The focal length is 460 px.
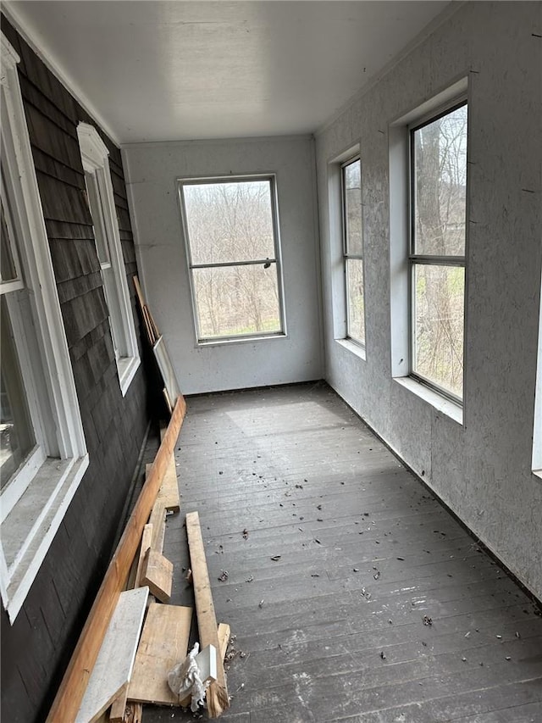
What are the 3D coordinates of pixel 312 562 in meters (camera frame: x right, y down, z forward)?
(0.22, 1.04, 2.40)

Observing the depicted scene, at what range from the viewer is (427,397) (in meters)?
2.93

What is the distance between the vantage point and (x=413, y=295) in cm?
319

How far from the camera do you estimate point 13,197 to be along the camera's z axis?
1831 millimetres

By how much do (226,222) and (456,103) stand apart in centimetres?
296

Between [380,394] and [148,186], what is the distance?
3.17 metres

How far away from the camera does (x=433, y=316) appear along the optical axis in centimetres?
294

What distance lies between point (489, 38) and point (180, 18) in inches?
53.5

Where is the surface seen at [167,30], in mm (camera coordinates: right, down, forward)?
(-498, -1588, 2229)

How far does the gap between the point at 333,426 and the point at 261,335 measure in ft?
5.35

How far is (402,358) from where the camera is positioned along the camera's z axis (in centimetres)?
333

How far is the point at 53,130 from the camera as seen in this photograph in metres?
2.42

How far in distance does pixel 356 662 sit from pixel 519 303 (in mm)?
1575

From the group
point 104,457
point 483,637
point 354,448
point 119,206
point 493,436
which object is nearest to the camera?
point 483,637

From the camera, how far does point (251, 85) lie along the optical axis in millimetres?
3137

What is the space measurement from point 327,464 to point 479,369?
1.52m

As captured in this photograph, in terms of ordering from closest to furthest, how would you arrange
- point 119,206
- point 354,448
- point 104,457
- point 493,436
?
point 493,436 → point 104,457 → point 354,448 → point 119,206

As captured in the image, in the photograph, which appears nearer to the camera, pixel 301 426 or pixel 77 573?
pixel 77 573

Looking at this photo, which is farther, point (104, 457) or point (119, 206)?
point (119, 206)

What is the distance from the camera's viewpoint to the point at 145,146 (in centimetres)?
469

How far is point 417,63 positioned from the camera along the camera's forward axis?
8.48 ft

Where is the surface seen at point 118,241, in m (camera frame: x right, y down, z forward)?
(-1.30, -1.02, 3.95)
